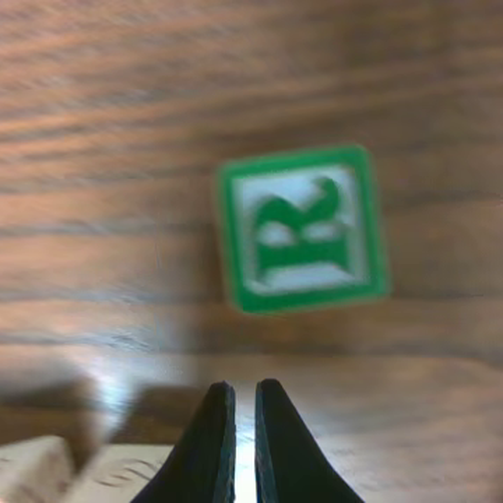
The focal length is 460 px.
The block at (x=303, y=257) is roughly 3.1 cm across.
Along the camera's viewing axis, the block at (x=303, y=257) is 8.9 cm out.
